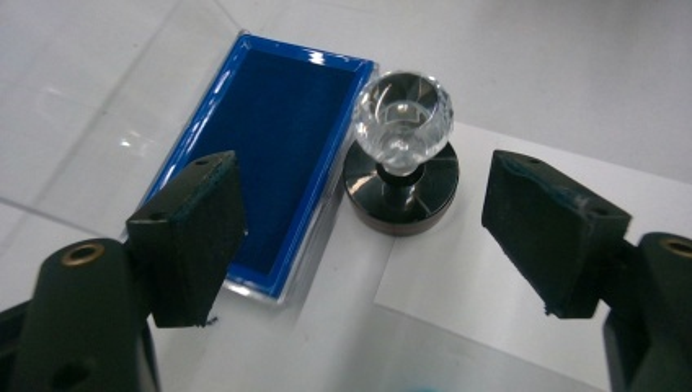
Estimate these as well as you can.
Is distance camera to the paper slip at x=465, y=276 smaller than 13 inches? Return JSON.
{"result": true}
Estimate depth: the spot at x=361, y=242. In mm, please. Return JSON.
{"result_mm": 173}
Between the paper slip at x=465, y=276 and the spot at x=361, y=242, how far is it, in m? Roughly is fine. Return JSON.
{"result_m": 0.05}
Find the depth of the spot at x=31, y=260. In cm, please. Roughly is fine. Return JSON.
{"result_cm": 19}
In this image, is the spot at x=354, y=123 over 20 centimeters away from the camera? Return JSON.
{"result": false}
